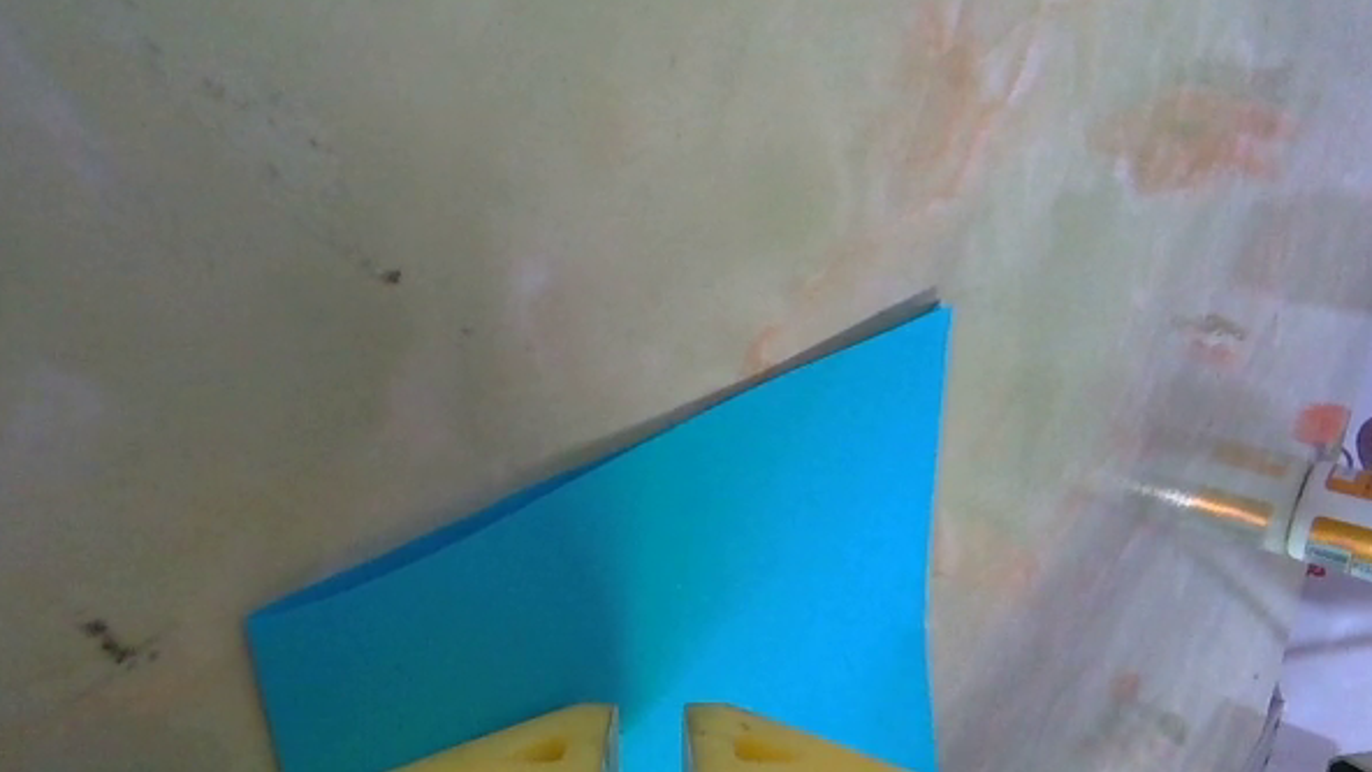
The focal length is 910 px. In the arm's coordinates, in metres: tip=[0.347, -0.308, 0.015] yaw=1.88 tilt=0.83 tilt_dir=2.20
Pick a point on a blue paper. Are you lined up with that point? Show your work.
Blue paper: pixel (738, 557)
Where the gripper would land, going straight down: (630, 680)
Offset right in the picture ≈ 0.018 m
Offset up in the picture ≈ 0.009 m
Picture right, in the arm's axes = (cos(yaw), sin(yaw)) = (cos(1.88), sin(1.88)) = (-0.304, 0.953)
Picture up, in the arm's axes = (-sin(yaw), cos(yaw)) = (-0.953, -0.304)
Move = offset right · picture right + offset up · picture up = 0.018 · (-0.304, 0.953) + 0.009 · (-0.953, -0.304) = (-0.014, 0.014) m
Goal = tip + move = (0.347, -0.308) + (-0.014, 0.014) = (0.333, -0.294) m
Length of the move = √((-0.014)² + 0.014²) = 0.01980 m
Lined up (within 0.02 m)? 0.01980 < 0.02, so yes
